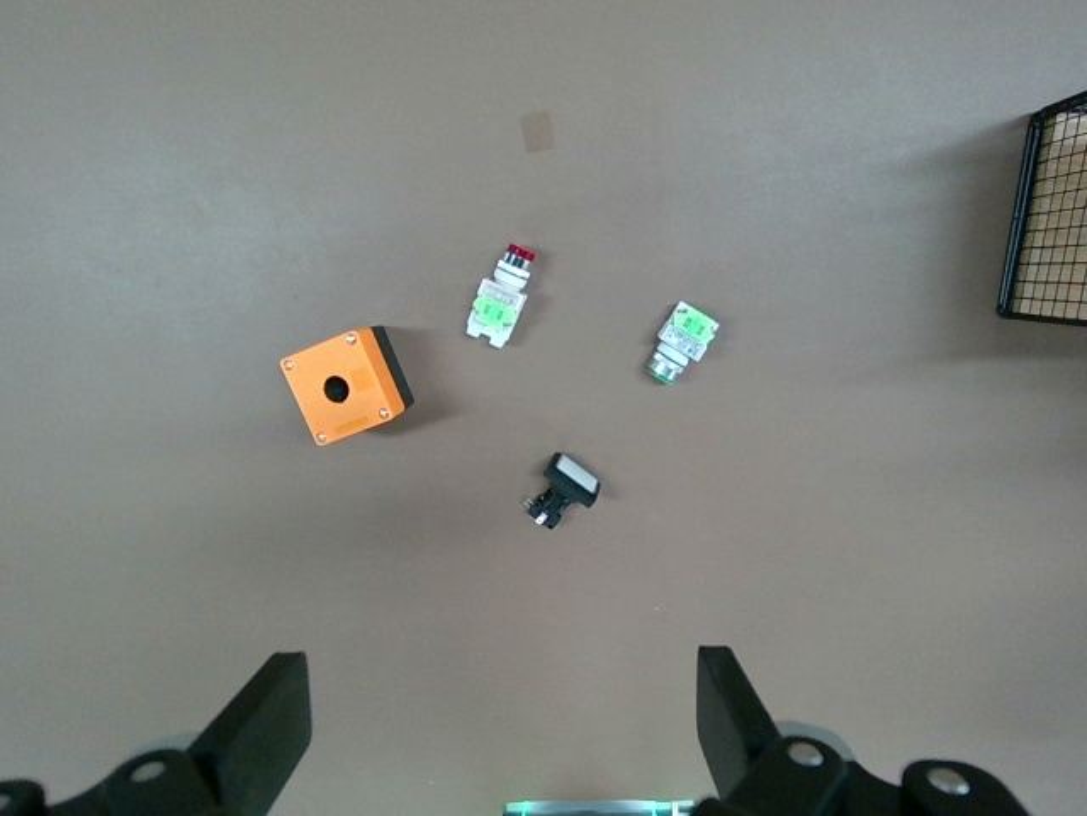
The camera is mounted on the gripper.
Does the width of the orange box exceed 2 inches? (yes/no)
yes
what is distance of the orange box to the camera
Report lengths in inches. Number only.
21
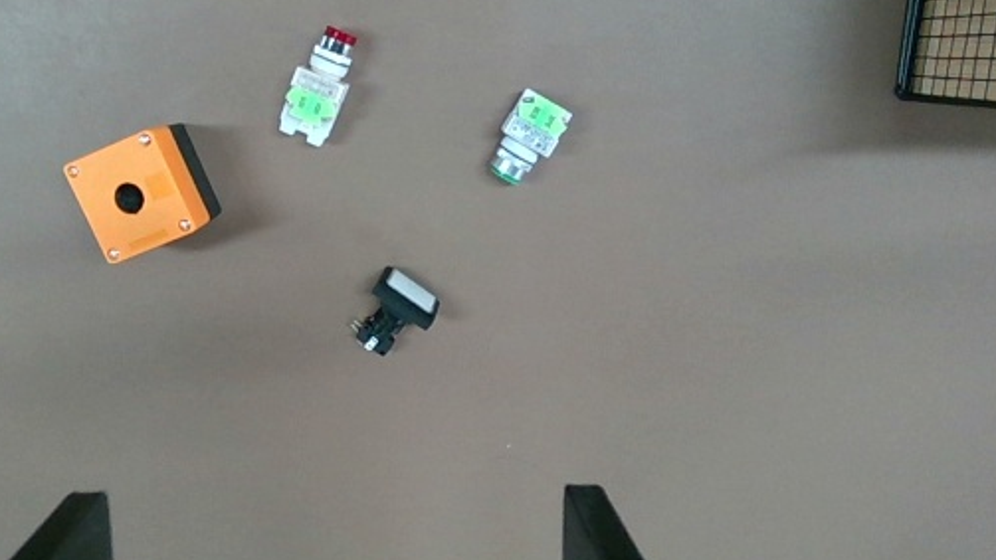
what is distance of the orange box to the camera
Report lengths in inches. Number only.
21
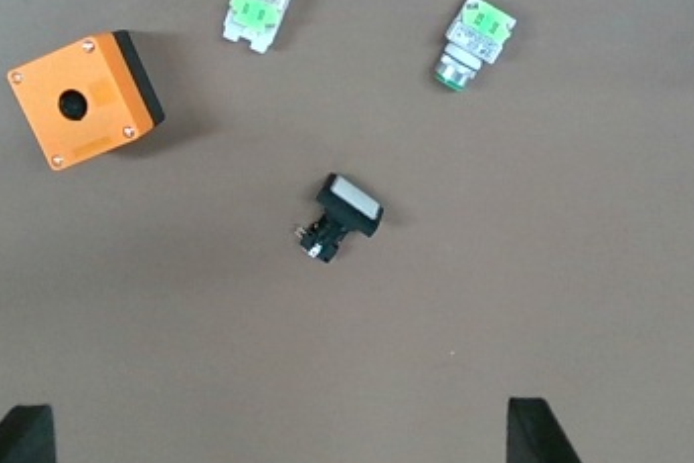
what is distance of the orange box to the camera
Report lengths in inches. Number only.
21
